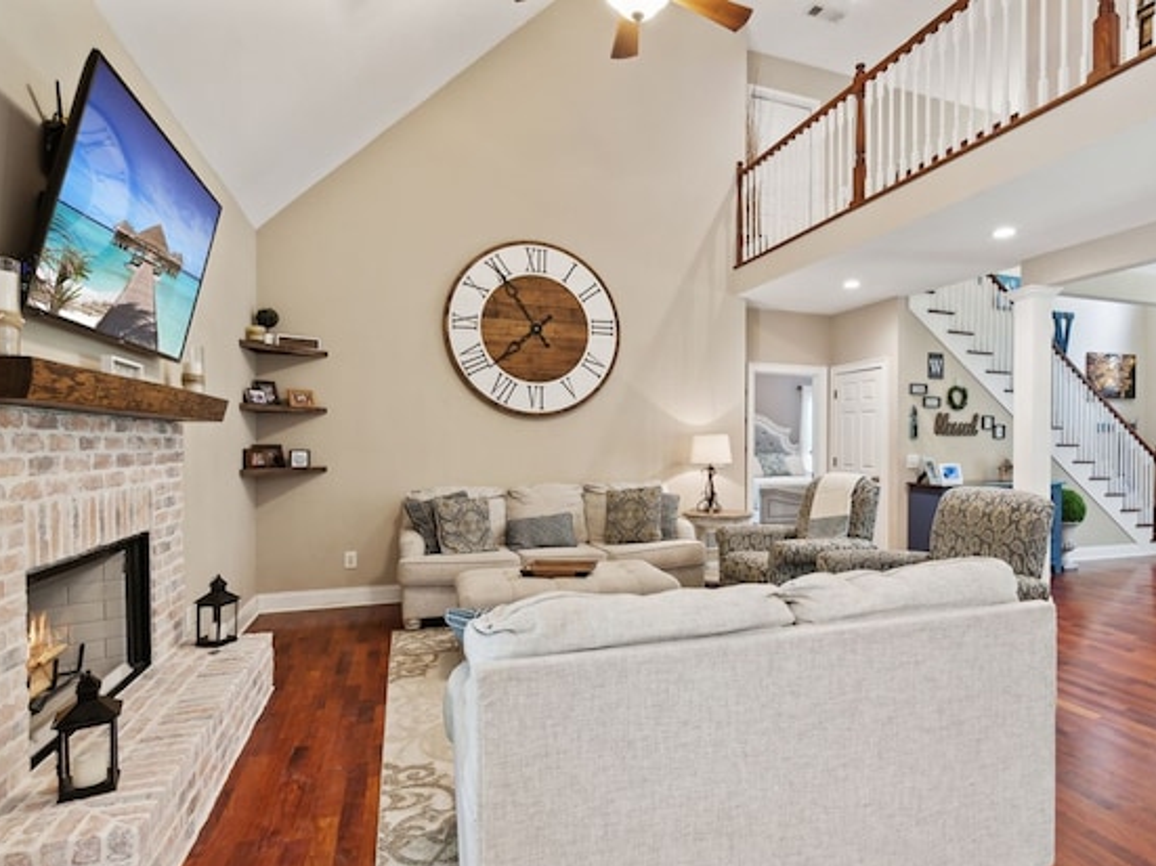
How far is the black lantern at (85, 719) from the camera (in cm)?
178.3
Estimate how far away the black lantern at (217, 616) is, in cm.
308.2
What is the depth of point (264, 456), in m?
4.703
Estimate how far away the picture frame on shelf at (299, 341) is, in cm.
479.1
